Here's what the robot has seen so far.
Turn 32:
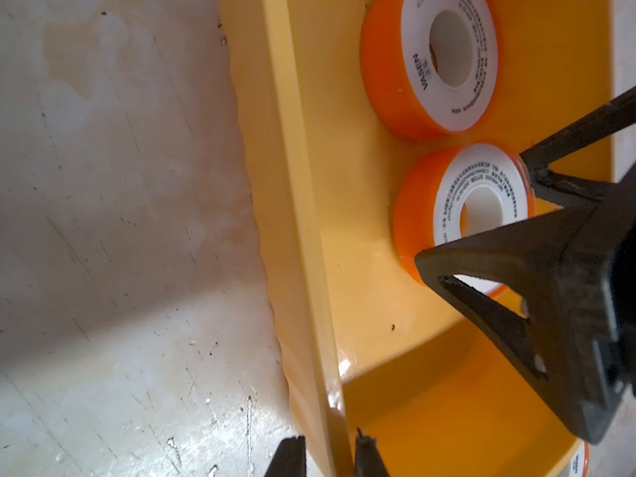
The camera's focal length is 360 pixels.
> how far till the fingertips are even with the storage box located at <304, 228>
0.6 inches
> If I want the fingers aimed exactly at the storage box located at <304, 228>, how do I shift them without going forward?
0.2 inches to the left and 2.2 inches up
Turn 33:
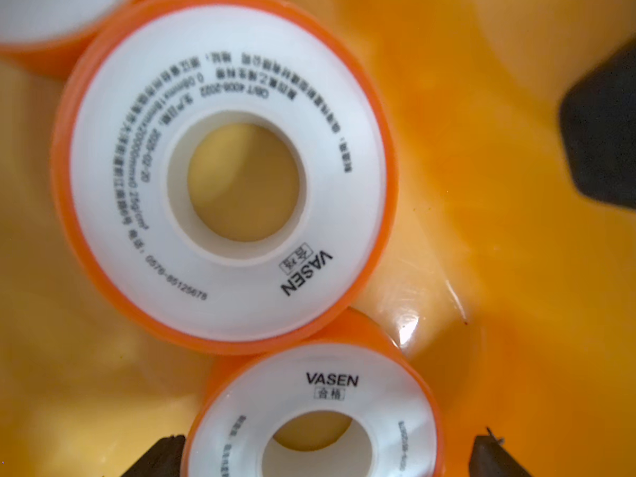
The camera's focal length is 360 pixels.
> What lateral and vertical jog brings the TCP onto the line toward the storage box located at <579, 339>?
2.4 inches to the right and 1.4 inches up
